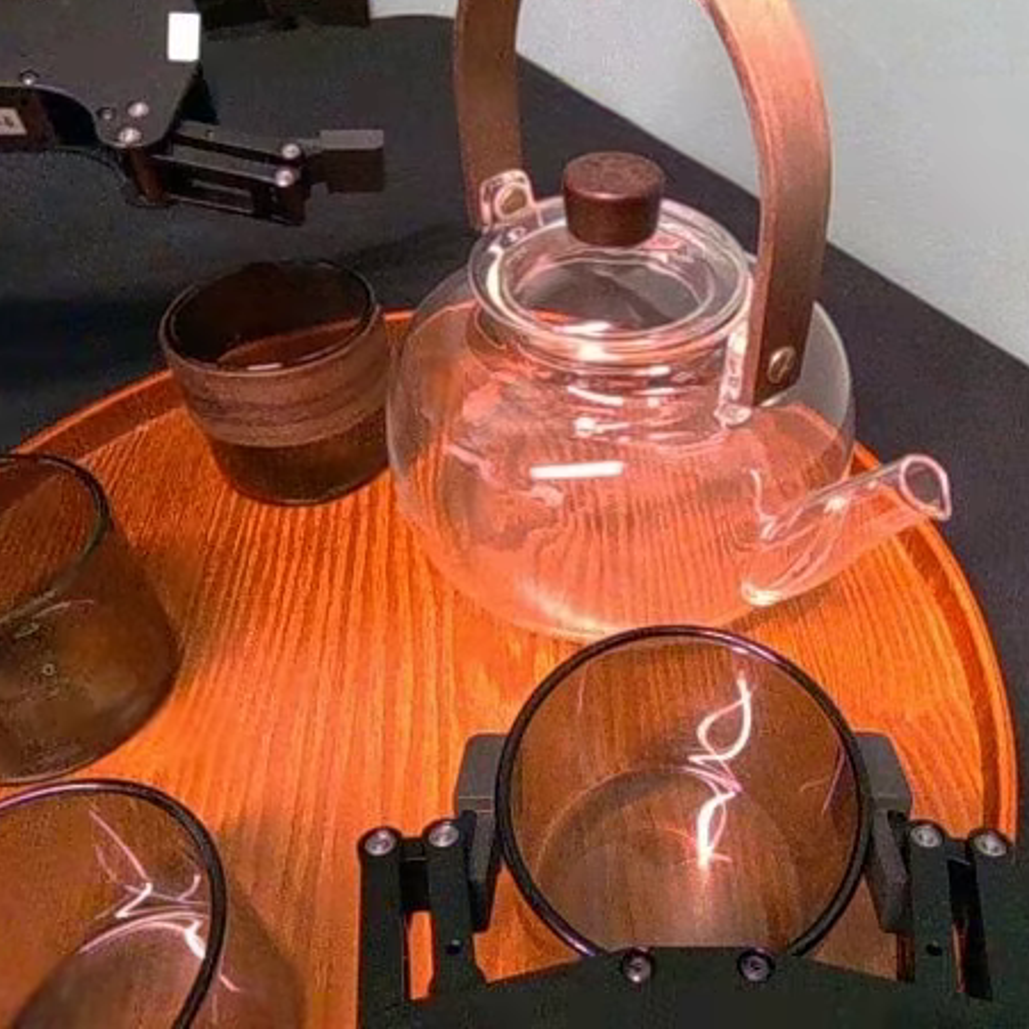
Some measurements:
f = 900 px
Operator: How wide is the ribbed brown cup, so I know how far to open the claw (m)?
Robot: Maybe 0.07 metres.
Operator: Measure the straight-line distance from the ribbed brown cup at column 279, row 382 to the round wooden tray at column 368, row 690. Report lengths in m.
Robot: Looks like 0.10 metres.
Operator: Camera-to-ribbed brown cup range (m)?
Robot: Around 0.28 metres.
